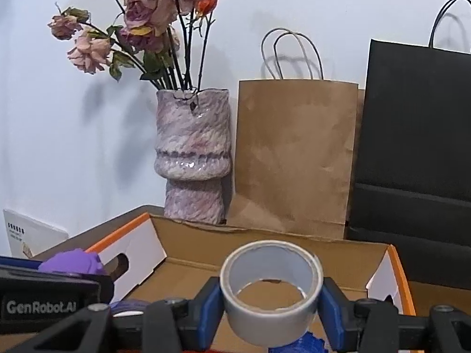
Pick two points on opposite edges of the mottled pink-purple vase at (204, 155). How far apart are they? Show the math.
Actual size: about 12.7 cm
Endpoints: (156, 154), (230, 157)
Size in pixels = sqrt((230 - 156)^2 + (157 - 154)^2) = 74 px
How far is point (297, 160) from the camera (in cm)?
54.1
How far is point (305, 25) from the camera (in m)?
0.54
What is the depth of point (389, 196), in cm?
46.4
